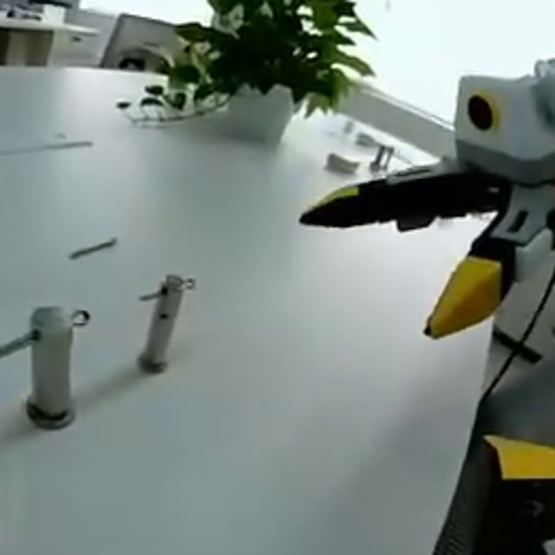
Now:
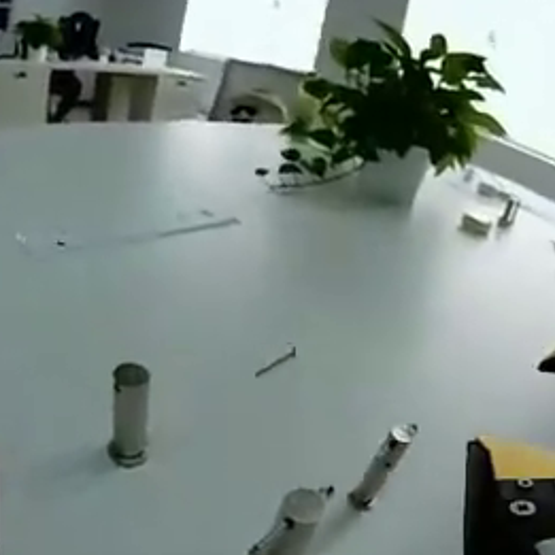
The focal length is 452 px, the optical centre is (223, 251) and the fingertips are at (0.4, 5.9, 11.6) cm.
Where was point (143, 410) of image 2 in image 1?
out of view
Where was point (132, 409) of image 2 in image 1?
out of view
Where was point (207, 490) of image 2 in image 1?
[3, 343]
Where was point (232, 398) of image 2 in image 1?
[46, 274]
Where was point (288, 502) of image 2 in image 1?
[35, 317]
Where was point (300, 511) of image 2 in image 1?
[45, 322]
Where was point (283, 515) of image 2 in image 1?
[33, 330]
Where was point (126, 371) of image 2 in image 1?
out of view
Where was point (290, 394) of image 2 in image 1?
[105, 274]
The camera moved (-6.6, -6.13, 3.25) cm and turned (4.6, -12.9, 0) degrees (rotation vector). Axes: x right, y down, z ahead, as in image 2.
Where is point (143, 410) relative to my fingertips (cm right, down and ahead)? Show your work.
Same point in image 1: out of view, so can't triangulate
Estimated depth: about 23.1 cm
Right of the camera: about -4.3 cm
Down from the camera: about 8.6 cm
From the fingertips = (right, down, depth) - fingertips = (-4.3, 8.6, 23.1) - (0.4, 5.9, 11.6) = (-4.7, 2.7, 11.5) cm
Between the fingers? no
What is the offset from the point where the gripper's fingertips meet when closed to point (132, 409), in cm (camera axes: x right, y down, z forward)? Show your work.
Same point in image 1: out of view, so can't triangulate
Estimated depth: about 22.4 cm
Right of the camera: about -4.8 cm
Down from the camera: about 8.3 cm
From the fingertips = (right, down, depth) - fingertips = (-4.8, 8.3, 22.4) - (0.4, 5.9, 11.6) = (-5.2, 2.4, 10.8) cm
Between the fingers? no
